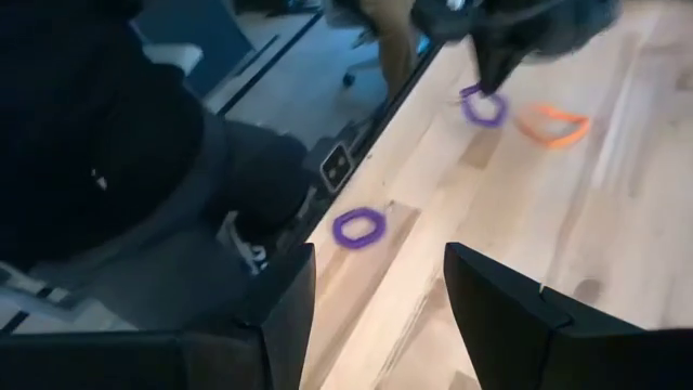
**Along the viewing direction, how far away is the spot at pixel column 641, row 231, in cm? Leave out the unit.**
29.6

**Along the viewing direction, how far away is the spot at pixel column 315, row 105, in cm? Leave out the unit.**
185.7

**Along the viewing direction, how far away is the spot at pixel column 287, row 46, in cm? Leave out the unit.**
230.2

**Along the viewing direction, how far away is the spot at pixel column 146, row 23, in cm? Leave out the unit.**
181.6

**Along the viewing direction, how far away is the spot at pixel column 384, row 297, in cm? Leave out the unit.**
31.8

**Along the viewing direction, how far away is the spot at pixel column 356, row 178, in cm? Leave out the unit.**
40.6

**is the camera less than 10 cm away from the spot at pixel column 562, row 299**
yes

